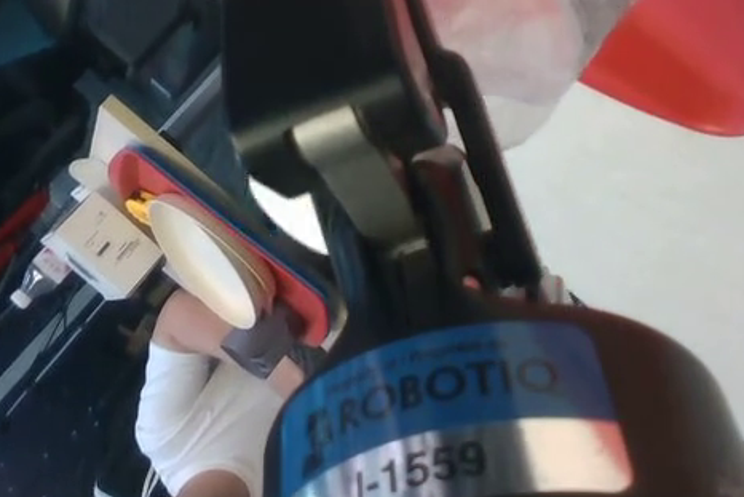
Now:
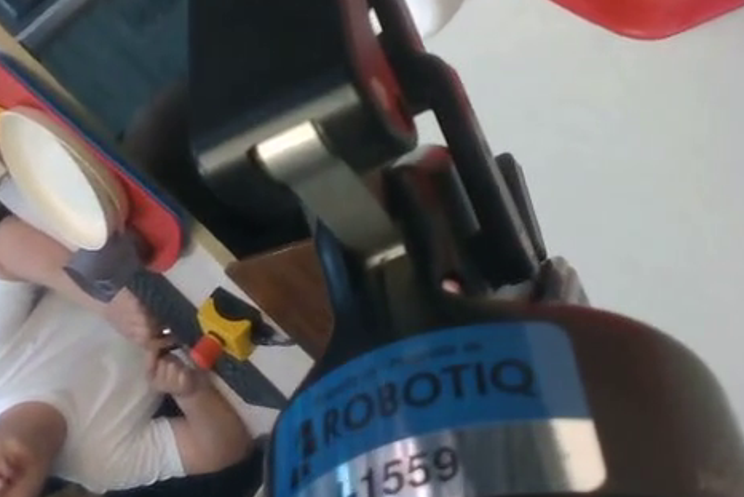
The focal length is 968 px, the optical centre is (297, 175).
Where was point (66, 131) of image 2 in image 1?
[207, 216]
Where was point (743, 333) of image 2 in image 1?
out of view
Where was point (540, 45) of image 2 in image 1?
[623, 138]
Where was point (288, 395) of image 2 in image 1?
hidden
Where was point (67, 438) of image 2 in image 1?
out of view
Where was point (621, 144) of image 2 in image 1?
[733, 238]
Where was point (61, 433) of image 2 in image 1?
out of view
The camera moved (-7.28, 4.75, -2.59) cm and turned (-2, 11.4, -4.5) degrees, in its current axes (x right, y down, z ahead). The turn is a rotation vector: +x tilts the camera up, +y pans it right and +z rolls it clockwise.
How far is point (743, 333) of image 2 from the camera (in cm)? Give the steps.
Match in image 1: out of view, so can't triangulate
Depth ≈ 65.1 cm
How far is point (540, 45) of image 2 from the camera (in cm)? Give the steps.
Match in image 1: (623, 138)
Lens distortion: small
Corrected for the turn = (623, 138) rotated by (2, -11.4, 4.5) degrees = (423, 124)
Disparity in x = 423 - 540 = -117 px
Pixels from centre = 423 - 297 = 126 px
Depth = (focal length * move right - pixels from centre * move ahead) / disparity = (968 * (-7.28) - 126 * (-2.59)) / (-117) = (-7047.04 - (-326.34)) / (-117) = -6720.7 / (-117) = 57.4 cm
